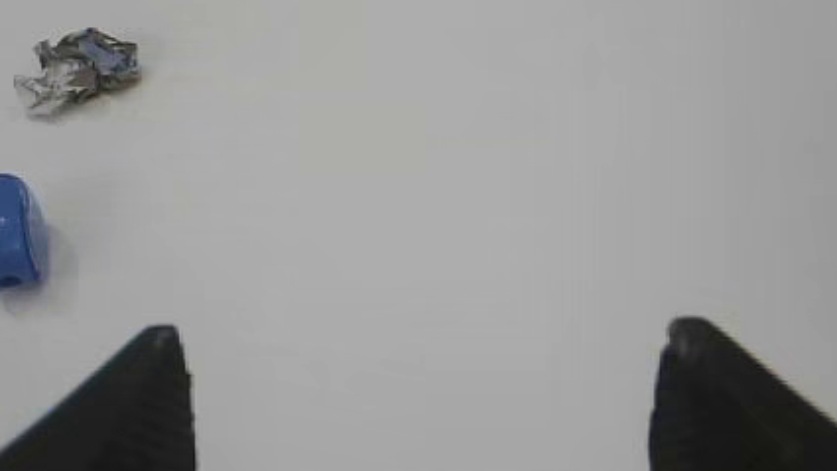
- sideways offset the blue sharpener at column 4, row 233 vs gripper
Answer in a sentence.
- The side-to-side move that centers the gripper on the blue sharpener at column 4, row 233 is 14.5 cm to the left.
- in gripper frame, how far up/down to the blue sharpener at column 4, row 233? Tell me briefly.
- Move the gripper 9.9 cm down.
